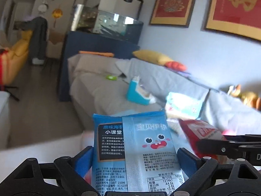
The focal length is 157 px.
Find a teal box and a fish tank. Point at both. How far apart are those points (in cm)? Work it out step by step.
Teal box: at (137, 93), depth ≈ 107.7 cm
Fish tank: at (109, 22), depth ≈ 186.9 cm
Difference in the image plane ≈ 115.6 cm
Depth difference = 186.9 − 107.7 = 79.2 cm
Distance = √(difference in the image plane² + depth difference²) = √(115.6² + 79.2²) = 140.1 cm
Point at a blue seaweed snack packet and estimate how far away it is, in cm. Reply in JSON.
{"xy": [135, 147], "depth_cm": 14.2}
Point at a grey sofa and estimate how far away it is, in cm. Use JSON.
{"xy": [101, 91], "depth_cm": 119.7}
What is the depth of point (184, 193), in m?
0.061
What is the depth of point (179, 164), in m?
0.128
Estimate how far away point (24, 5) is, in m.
3.198
